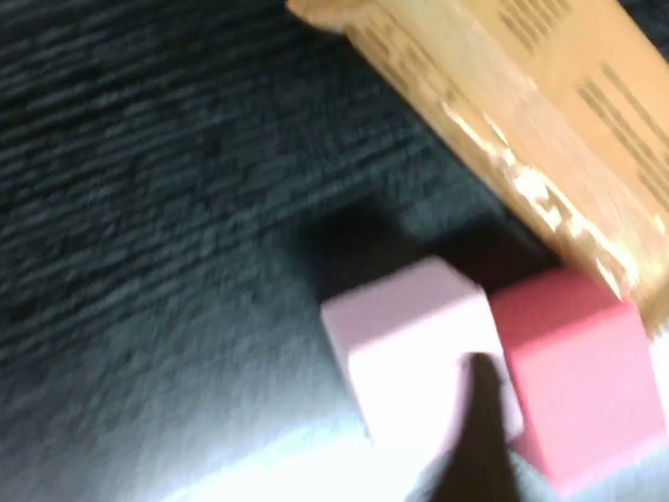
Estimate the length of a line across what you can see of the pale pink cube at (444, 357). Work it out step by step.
Physical span ≈ 3.8 cm
Edge pixels: (351, 391), (498, 338)
Apparent span = √((498 - 351)² + (391 - 338)²) = 156 px
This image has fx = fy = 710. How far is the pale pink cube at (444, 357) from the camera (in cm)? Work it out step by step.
Depth = focal length · physical span / apparent span = 710 · 3.8 / 156 = 17.3 cm
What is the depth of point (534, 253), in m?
0.213
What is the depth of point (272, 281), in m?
0.197
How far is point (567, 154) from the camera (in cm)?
19.3
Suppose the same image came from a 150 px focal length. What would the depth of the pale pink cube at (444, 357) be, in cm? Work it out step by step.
Depth = focal length · physical span / apparent span = 150 · 3.8 / 156 = 3.7 cm
